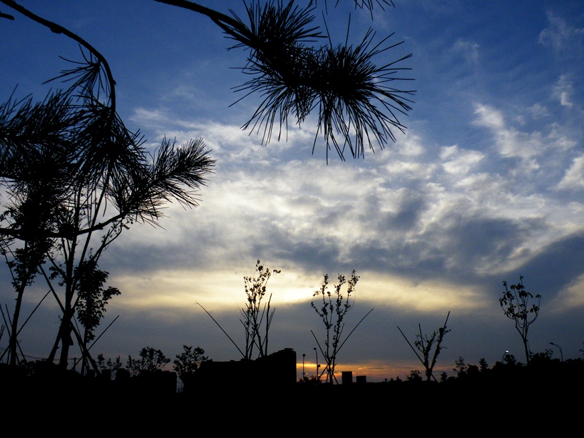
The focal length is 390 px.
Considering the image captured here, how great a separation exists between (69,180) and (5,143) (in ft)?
3.61

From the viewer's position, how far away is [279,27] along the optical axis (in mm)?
2030

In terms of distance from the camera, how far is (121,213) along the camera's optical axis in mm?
3193

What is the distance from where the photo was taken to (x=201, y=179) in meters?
3.89

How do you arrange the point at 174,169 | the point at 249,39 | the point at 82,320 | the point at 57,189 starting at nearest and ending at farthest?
1. the point at 249,39
2. the point at 57,189
3. the point at 174,169
4. the point at 82,320

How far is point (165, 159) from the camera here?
3.80 m

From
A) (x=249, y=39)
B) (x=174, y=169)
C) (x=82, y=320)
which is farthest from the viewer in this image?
(x=82, y=320)

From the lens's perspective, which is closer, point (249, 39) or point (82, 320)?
point (249, 39)

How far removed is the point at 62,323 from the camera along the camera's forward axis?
496 cm

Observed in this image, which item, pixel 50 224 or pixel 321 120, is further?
pixel 50 224

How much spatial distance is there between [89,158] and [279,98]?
3.76ft

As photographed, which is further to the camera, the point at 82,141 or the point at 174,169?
the point at 174,169

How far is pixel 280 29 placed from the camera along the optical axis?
203 centimetres

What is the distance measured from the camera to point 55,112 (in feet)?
8.81

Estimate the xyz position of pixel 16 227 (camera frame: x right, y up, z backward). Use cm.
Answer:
(-270, -8, -374)

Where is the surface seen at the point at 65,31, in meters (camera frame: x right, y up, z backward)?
(-1.23, 1.03, -2.09)

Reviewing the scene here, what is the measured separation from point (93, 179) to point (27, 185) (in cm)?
164

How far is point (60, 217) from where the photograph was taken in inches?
146

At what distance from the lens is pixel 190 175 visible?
3.86 meters

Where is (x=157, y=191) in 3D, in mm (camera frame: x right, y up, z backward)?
(-1248, 258, -3580)

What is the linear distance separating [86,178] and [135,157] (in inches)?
15.9

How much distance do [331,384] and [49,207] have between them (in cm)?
308

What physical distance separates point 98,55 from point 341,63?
1.46 metres
